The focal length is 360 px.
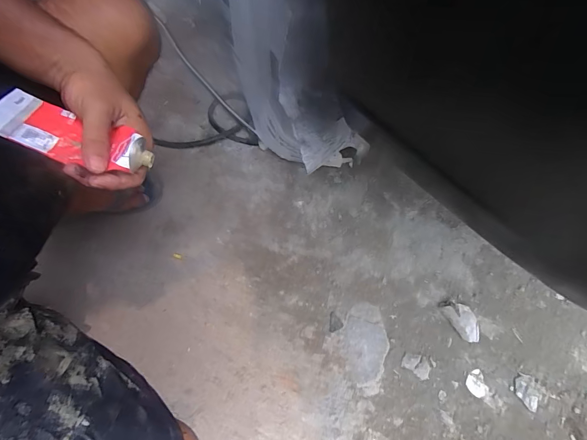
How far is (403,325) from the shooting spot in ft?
2.361

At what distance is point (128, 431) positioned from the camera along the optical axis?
338 mm

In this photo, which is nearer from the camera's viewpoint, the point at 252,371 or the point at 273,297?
the point at 252,371

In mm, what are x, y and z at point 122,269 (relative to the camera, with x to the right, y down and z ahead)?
(-376, 108, 767)

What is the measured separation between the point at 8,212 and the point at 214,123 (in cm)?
62.4

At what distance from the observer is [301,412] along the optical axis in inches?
25.04

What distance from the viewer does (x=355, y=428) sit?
628 millimetres

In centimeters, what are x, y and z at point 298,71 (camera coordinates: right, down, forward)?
(0.6, -23.7, 57.4)

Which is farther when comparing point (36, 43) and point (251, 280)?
point (251, 280)

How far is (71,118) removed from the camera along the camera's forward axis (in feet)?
1.164

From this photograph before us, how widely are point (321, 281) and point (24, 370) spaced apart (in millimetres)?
532

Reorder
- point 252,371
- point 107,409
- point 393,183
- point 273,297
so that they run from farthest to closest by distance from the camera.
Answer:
point 393,183, point 273,297, point 252,371, point 107,409

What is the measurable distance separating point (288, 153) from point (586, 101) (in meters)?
0.529

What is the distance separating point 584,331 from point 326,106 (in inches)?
27.27

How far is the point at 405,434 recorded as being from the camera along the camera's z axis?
628 mm

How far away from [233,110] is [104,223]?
47.1cm

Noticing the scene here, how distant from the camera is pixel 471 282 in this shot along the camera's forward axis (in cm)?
77.8

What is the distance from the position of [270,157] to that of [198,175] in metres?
0.199

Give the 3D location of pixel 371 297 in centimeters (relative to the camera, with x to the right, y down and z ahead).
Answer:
(16.3, 16.2, 74.7)

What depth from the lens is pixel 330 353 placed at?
0.682 metres

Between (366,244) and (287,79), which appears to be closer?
(287,79)

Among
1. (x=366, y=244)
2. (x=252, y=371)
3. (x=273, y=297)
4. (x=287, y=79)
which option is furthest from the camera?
(x=366, y=244)

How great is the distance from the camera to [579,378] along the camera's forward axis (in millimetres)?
693
